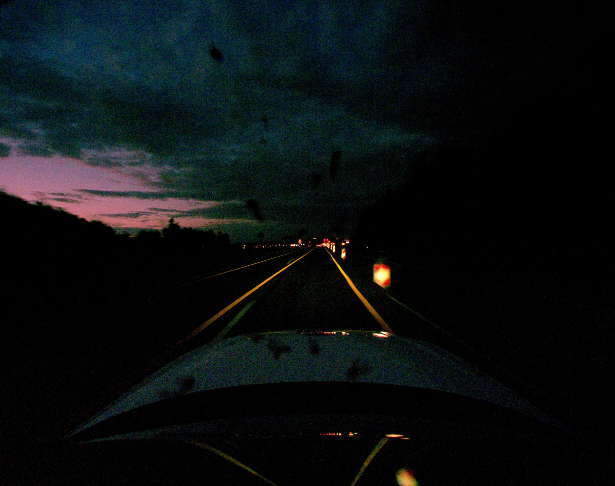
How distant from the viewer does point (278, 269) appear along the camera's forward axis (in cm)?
1361

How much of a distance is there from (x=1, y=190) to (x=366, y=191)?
64.4 m

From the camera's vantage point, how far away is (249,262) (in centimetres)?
1879

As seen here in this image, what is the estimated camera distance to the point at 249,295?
265 inches

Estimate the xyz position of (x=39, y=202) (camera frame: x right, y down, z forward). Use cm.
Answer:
(-5342, -765, 4513)

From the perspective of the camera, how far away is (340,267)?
14.3 m

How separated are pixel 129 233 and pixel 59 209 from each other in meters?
19.5

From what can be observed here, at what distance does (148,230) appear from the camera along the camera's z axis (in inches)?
1833

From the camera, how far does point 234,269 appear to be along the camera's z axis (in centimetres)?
1403

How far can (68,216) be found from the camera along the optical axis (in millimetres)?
48890

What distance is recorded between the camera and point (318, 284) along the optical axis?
27.6 feet

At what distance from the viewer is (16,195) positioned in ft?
134

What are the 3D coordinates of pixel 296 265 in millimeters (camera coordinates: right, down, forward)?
(-1084, 1618, 16097)

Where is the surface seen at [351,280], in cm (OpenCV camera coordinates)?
(155, 153, 907)
